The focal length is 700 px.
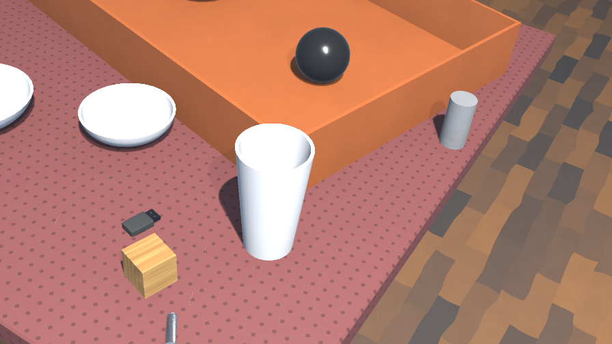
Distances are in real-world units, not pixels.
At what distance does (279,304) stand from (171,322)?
93 mm

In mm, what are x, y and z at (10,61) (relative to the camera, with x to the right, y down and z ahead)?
(-358, -134, 846)

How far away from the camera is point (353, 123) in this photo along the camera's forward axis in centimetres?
71.4

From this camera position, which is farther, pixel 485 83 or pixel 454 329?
pixel 454 329

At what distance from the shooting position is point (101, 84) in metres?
0.826

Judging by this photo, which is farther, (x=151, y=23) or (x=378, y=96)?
(x=151, y=23)

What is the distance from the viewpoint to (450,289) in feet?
4.777

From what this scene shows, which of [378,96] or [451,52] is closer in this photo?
[378,96]

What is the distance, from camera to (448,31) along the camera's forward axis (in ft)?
3.148

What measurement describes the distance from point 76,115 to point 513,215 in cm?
115.6

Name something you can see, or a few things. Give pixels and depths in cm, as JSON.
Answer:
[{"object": "bolt", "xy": [171, 328], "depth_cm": 56.0}, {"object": "block", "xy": [149, 265], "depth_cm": 58.0}, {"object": "cylinder", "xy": [457, 119], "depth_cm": 76.3}, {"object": "ball", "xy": [322, 54], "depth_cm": 81.8}]

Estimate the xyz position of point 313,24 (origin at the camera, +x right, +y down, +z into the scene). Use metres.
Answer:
(0.011, -0.206, 0.975)

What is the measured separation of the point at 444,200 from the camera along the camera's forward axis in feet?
2.446

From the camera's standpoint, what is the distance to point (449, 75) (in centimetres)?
81.1

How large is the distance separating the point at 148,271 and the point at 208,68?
35.8 cm

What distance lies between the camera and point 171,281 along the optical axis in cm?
60.7

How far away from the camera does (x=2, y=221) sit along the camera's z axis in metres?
0.647

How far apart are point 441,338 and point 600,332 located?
332 mm
